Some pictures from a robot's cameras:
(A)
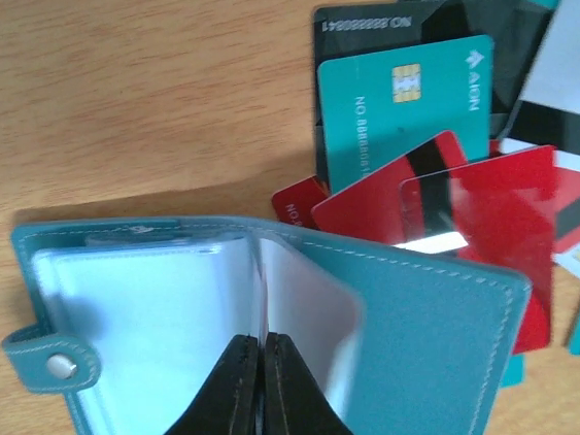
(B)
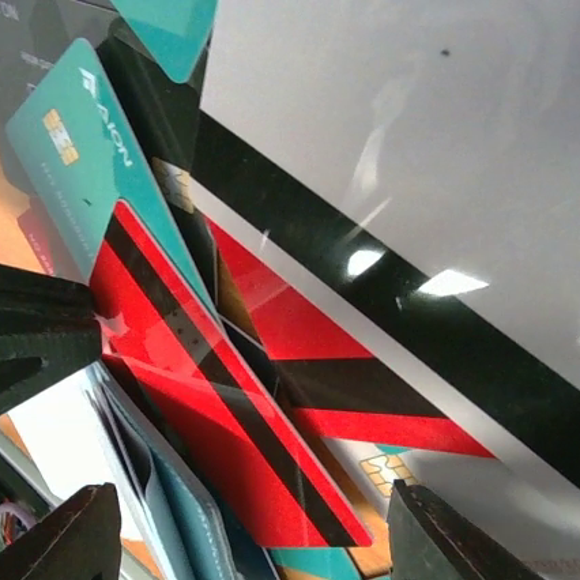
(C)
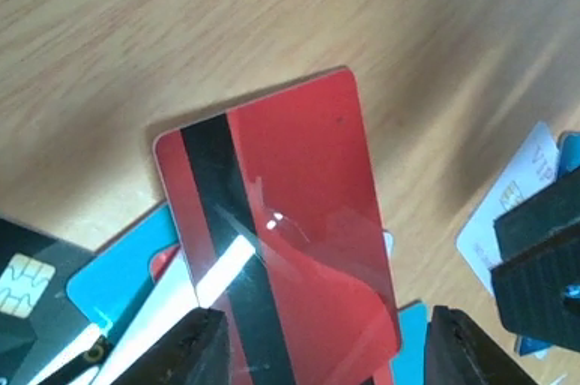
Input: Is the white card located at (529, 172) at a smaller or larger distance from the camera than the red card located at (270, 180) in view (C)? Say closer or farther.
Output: farther
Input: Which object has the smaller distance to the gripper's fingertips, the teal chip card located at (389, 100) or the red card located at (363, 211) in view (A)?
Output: red card
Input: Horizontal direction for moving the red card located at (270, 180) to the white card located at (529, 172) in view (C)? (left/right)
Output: right
